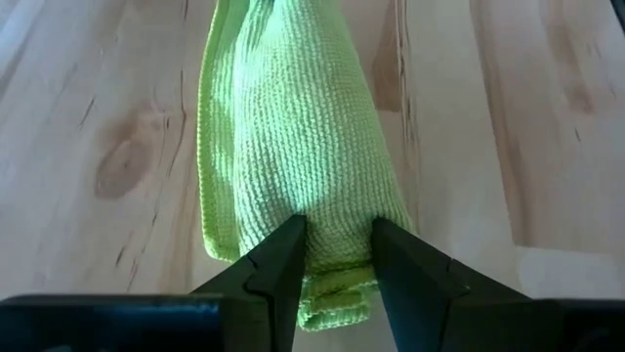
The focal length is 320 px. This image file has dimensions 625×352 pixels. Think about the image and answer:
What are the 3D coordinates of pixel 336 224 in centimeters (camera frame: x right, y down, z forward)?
(0.7, 1.4, 10.1)

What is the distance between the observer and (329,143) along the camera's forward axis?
0.11 m

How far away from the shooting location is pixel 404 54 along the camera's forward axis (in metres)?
0.18

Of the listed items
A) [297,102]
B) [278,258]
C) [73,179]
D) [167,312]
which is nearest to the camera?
[167,312]

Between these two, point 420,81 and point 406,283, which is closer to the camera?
point 406,283

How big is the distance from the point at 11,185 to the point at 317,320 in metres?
0.15

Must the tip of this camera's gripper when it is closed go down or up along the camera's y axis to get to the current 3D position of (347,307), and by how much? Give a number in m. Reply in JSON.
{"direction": "down", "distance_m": 0.022}

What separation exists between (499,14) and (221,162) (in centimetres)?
19.7

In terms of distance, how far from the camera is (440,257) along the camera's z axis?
7.6cm

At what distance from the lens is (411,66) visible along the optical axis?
17.6 centimetres

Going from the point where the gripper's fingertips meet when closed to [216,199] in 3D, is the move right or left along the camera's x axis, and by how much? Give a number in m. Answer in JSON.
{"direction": "left", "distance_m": 0.049}

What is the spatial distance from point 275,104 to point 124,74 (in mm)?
107

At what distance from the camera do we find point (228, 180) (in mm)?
125

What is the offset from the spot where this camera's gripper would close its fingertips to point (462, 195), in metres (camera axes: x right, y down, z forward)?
(0.062, -0.011, 0.044)

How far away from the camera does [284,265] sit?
71 mm

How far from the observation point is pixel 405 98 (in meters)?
0.17

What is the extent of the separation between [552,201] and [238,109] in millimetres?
158

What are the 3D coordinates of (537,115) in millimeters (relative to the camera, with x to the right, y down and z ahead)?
(124, -35, 175)

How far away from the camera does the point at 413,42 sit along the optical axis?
0.598 ft

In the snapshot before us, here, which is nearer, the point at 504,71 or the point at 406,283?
the point at 406,283

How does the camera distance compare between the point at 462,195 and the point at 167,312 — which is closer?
the point at 167,312

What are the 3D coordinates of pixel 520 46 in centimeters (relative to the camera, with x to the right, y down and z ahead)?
(12.6, -8.1, 19.1)

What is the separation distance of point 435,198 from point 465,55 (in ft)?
0.30

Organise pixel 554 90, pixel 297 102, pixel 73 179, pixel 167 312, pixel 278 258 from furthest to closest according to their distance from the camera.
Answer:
pixel 554 90, pixel 73 179, pixel 297 102, pixel 278 258, pixel 167 312

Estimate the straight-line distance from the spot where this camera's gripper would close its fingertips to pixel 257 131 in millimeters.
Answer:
47

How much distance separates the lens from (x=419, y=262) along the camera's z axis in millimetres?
73

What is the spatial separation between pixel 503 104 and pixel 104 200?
0.21m
